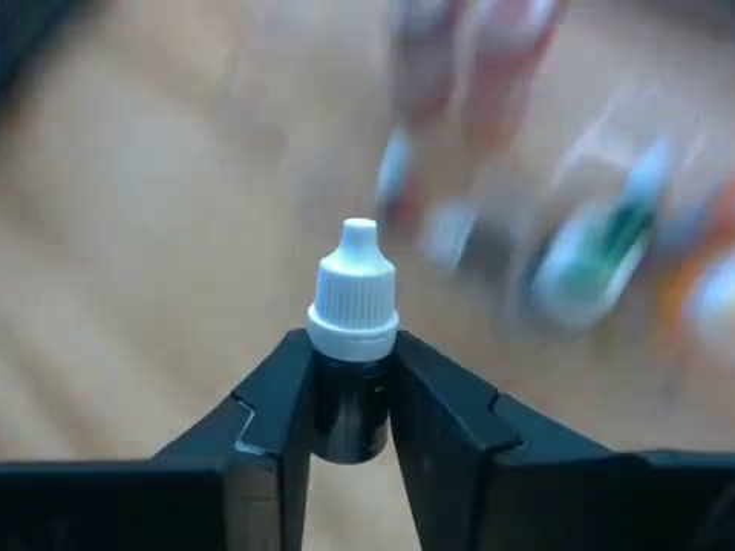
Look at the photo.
Which way in the onboard image, up or down, gets the tool pointing at the dark bottle at 351,346?
up
